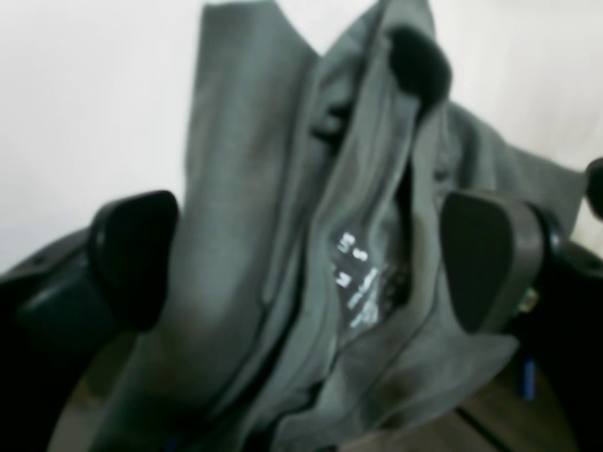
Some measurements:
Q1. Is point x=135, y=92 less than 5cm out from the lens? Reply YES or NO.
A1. NO

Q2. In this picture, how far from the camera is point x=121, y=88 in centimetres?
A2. Around 11.0cm

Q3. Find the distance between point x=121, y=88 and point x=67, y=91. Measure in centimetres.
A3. Around 1.5cm

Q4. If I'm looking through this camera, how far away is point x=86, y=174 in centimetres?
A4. Around 11.4cm

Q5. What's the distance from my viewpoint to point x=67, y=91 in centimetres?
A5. Around 10.3cm

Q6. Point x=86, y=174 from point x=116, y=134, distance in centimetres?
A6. Around 1.6cm

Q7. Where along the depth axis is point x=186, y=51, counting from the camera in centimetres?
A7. Around 11.4cm

